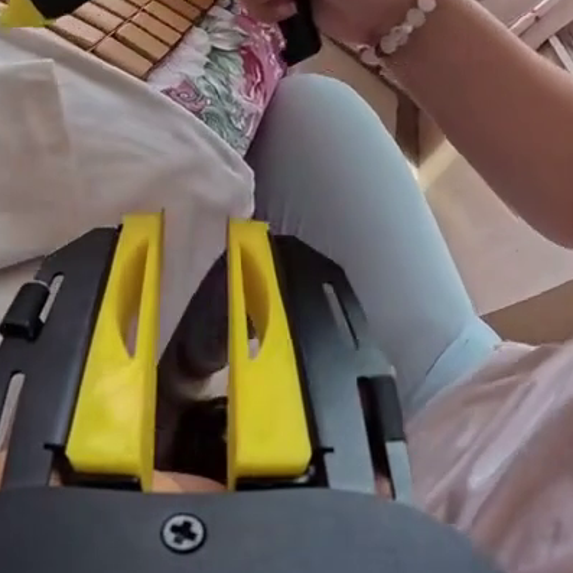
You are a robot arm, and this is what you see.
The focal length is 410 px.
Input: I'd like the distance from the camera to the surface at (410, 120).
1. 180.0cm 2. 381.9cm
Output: 1. 180.0cm
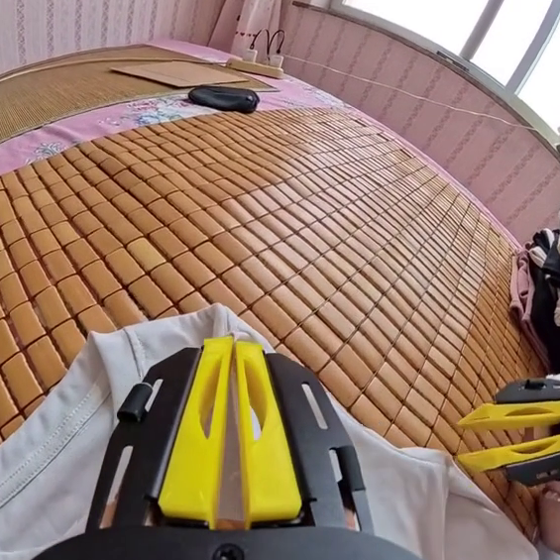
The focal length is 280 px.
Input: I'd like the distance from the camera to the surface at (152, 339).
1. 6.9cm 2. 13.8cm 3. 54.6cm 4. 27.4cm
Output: 2. 13.8cm
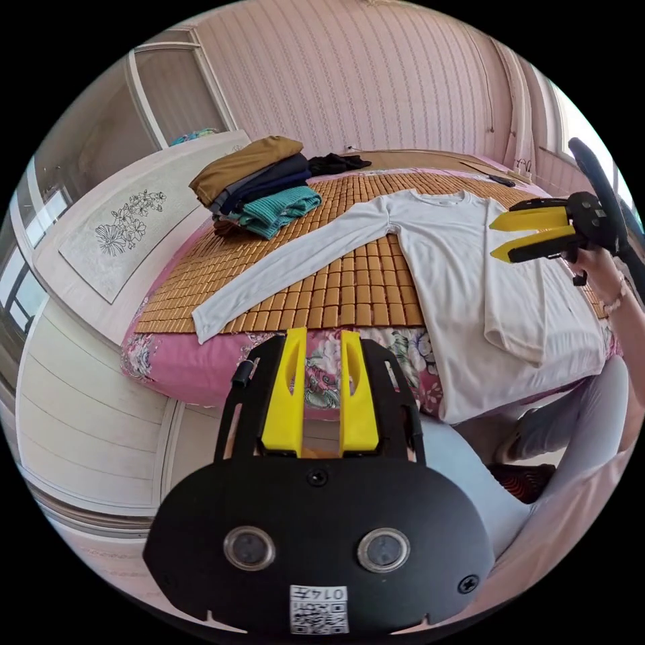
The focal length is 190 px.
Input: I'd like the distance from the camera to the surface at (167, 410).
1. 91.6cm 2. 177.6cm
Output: 1. 91.6cm
